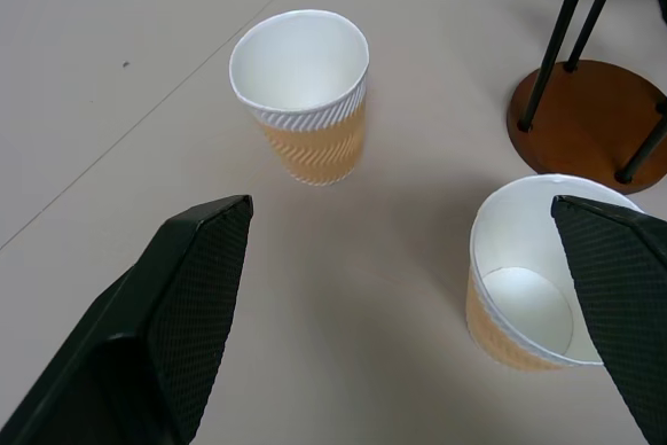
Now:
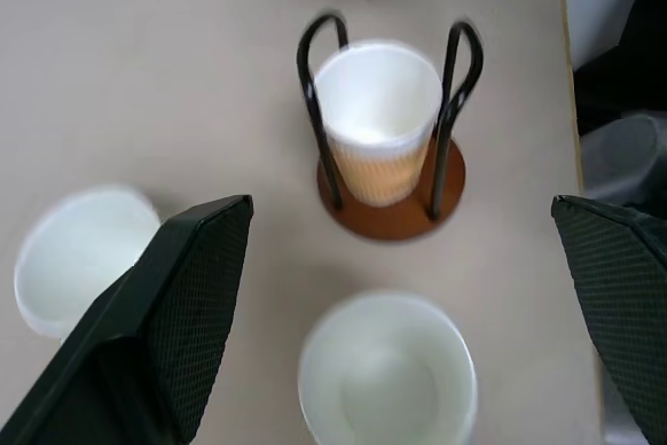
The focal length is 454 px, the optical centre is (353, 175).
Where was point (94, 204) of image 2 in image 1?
[293, 29]
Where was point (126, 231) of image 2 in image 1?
[308, 70]
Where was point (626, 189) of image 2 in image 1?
out of view
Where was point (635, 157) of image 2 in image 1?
out of view
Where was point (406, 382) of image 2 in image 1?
[539, 324]
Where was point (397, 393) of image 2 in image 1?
[525, 331]
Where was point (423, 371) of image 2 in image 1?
[563, 319]
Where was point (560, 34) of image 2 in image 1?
out of view
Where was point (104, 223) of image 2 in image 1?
[293, 53]
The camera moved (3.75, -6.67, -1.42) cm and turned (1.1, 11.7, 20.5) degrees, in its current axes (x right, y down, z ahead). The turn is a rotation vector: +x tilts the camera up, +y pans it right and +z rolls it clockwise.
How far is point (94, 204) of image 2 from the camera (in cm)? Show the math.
Same point in image 1: (293, 29)
Lens distortion: small
Without the rotation = (293, 29) rotated by (-1.1, -11.7, -20.5) degrees = (148, 79)
Disparity in y = 79 − 204 = -125 px
Pixels from centre = 79 − 175 = -96 px
Depth = (focal length × move down − pixels from centre × move ahead) / disparity = (454 × (-6.67) − (-96) × (-1.42)) / (-125) = (-3028.18 − 136.32) / (-125) = -3164.5 / (-125) = 25.3 cm
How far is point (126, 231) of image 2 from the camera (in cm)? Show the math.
Same point in image 1: (308, 70)
Lens distortion: small
Without the rotation = (308, 70) rotated by (-1.1, -11.7, -20.5) degrees = (179, 114)
Disparity in y = 114 − 231 = -117 px
Pixels from centre = 114 − 175 = -61 px
Depth = (focal length × move down − pixels from centre × move ahead) / disparity = (454 × (-6.67) − (-61) × (-1.42)) / (-117) = (-3028.18 − 86.62) / (-117) = -3114.8 / (-117) = 26.6 cm
